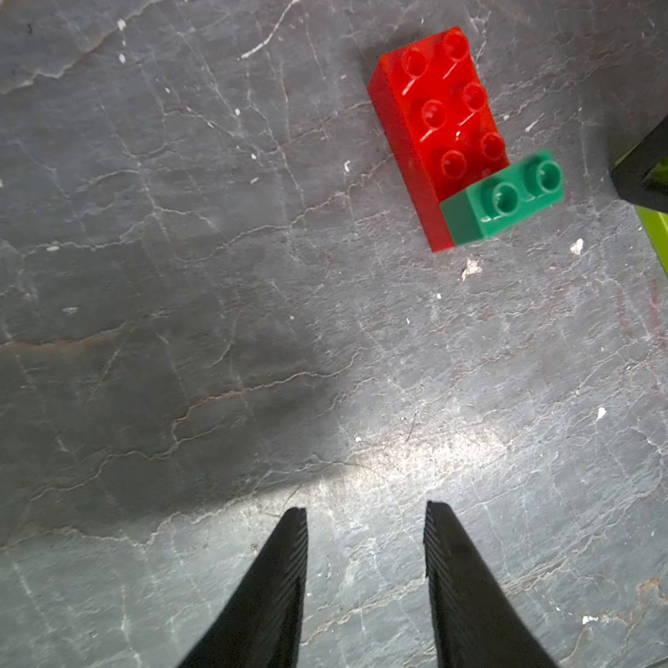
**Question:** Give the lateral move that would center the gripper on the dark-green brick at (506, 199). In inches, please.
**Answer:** Right by 1.6 inches

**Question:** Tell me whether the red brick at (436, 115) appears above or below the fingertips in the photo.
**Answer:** Above

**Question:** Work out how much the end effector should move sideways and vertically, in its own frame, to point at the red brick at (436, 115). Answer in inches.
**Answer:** Right by 0.9 inches; up by 3.5 inches

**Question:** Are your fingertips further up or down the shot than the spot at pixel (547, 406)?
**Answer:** Down

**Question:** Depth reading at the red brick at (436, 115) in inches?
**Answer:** About 4.9 inches

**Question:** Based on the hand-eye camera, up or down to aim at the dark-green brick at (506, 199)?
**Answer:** Up

